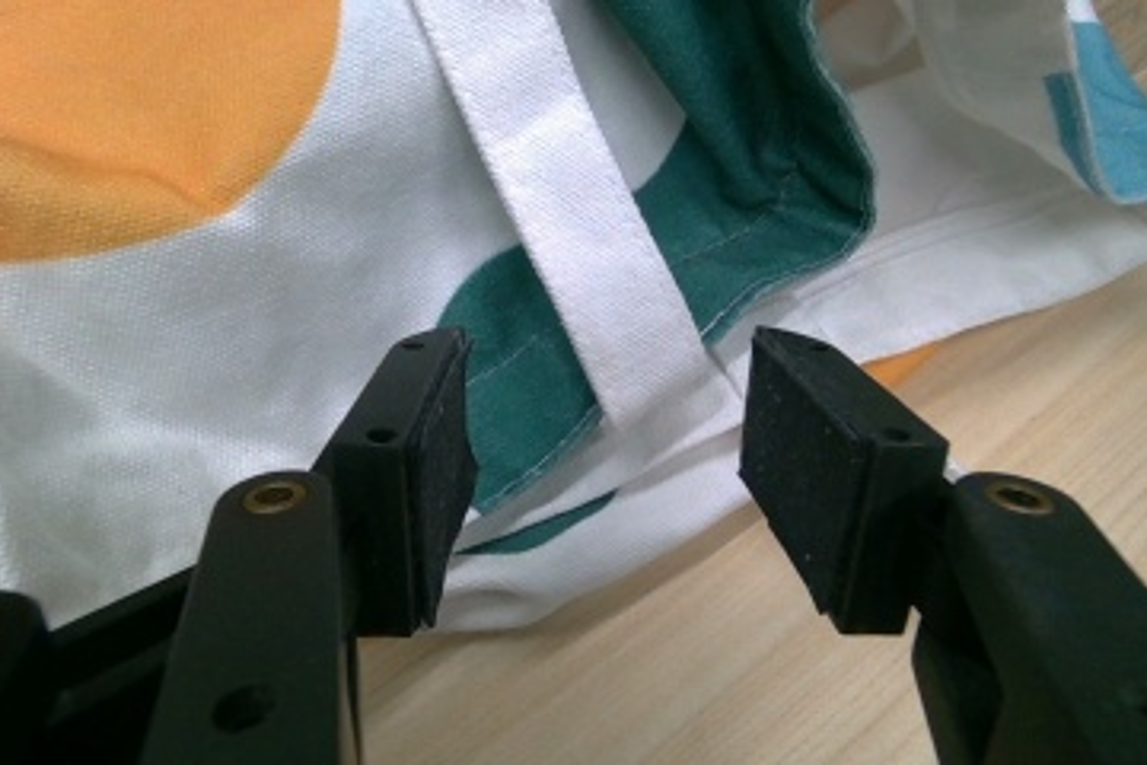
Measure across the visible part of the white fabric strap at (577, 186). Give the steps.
Real size ~ 2.2 cm
Opposite edges: (515, 215), (617, 169)
Size in the image = sqrt((617 - 515)**2 + (215 - 169)**2) = 112 px
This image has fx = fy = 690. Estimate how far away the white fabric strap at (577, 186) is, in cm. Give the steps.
Distance = focal length * real size / size in the image = 690 * 2.2 / 112 = 13.6 cm
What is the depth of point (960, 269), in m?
0.17
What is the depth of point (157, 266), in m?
0.10
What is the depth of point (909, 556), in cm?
7.9
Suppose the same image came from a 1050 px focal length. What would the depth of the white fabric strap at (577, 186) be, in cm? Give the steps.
Distance = focal length * real size / size in the image = 1050 * 2.2 / 112 = 20.6 cm
